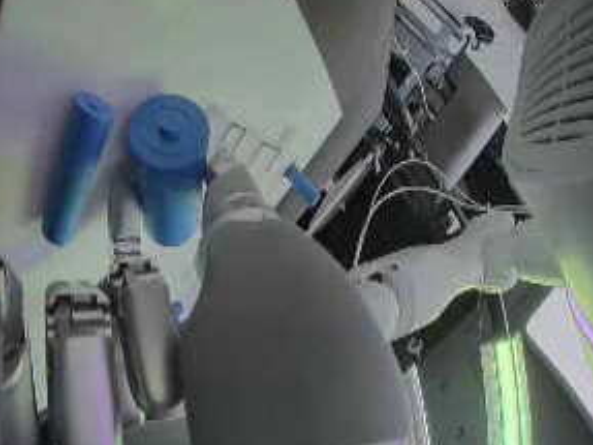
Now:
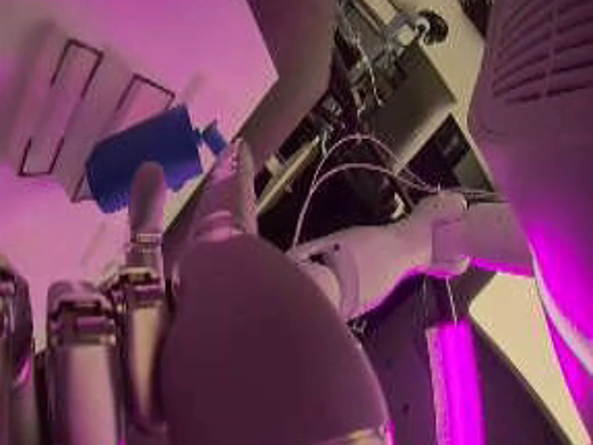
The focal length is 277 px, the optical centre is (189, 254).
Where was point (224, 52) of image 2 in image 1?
[306, 107]
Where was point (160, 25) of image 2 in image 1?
[270, 98]
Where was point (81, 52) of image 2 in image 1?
[232, 129]
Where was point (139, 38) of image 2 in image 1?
[256, 108]
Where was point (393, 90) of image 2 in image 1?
[444, 102]
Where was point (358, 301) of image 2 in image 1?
[414, 318]
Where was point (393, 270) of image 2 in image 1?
[447, 287]
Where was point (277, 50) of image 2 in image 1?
[343, 94]
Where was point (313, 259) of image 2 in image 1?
[372, 279]
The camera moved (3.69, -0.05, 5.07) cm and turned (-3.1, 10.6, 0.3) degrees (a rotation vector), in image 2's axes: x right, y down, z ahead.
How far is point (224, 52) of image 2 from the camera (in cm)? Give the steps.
In image 1: (306, 107)
Lens distortion: too large to triangulate
Estimated depth ~ 18.2 cm
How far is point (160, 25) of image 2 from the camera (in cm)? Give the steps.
In image 1: (270, 98)
Lens distortion: too large to triangulate
Estimated depth ~ 12.3 cm
